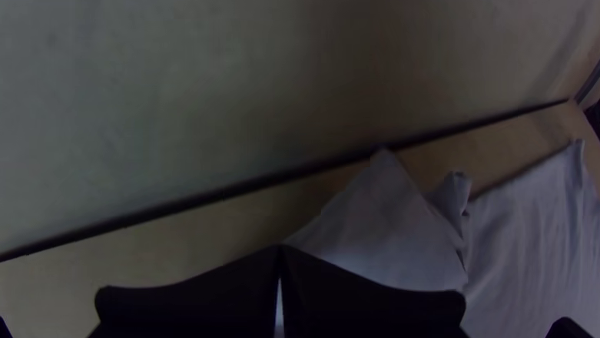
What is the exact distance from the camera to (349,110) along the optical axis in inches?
7.09

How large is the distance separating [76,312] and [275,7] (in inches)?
9.43

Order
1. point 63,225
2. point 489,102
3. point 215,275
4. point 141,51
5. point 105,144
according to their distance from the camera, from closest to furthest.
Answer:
point 215,275 < point 141,51 < point 105,144 < point 63,225 < point 489,102

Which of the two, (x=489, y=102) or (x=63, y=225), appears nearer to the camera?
(x=63, y=225)

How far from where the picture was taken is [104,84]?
0.095 metres

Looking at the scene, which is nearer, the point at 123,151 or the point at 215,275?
the point at 215,275

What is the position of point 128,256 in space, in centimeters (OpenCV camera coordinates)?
(-12.2, 6.2, 15.4)

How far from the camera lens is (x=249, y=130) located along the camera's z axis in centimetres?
16.3

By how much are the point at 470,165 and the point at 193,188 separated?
258mm

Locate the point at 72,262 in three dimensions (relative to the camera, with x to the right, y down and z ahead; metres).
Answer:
(-0.178, 0.073, 0.142)

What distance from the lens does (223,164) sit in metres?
0.180

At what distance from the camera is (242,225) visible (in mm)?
178

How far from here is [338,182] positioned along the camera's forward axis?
0.668 ft

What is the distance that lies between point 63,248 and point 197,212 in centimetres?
12.9

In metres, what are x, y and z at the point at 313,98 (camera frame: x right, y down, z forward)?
(0.008, -0.043, 0.159)

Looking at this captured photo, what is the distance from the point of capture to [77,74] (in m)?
0.083

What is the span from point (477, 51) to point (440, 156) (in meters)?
0.107

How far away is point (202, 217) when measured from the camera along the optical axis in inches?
6.99

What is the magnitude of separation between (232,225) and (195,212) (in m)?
0.029

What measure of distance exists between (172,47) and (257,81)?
4.9 cm

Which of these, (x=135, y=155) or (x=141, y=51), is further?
(x=135, y=155)

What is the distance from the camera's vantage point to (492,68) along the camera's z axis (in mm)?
192

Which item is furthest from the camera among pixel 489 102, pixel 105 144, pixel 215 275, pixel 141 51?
pixel 489 102
